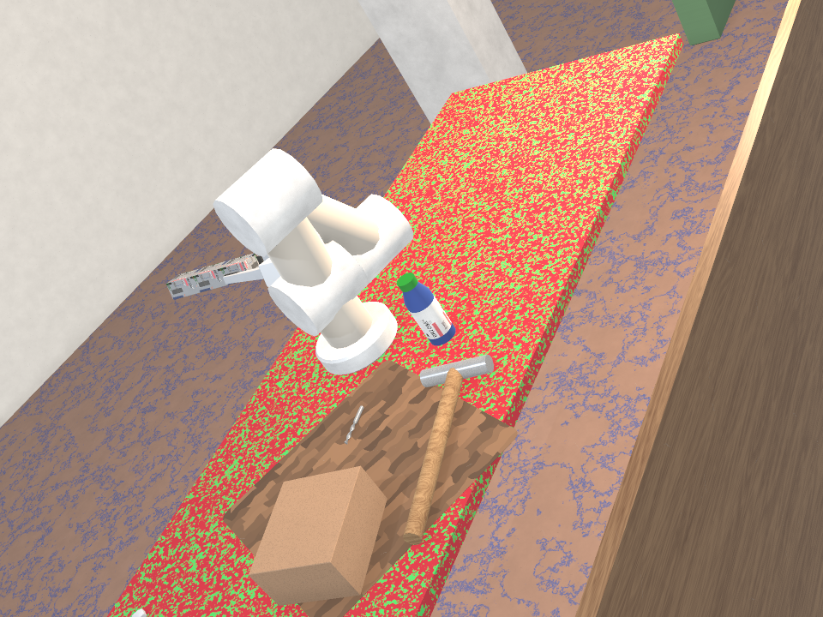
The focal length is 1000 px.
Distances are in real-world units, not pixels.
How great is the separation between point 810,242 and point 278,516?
2.780 feet

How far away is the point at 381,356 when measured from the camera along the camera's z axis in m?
1.624

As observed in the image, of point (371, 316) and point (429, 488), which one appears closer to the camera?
point (429, 488)

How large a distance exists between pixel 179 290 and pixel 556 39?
9.238 feet

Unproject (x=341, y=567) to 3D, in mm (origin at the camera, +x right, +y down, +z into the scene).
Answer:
(-86, 319, 1229)

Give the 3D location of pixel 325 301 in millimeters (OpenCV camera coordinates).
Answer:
(-134, -11, 1558)

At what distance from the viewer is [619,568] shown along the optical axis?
0.921 m

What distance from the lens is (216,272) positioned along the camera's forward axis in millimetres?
1897

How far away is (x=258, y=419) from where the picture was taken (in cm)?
167.0

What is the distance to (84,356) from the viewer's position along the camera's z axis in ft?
14.214

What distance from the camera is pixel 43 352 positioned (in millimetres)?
4335

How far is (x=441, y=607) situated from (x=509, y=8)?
335.7cm

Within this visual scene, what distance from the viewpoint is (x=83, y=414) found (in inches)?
154.58

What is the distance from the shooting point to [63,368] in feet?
14.305

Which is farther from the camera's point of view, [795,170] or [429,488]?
[795,170]

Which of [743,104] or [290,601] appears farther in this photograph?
[743,104]

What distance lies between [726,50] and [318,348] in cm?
241.9
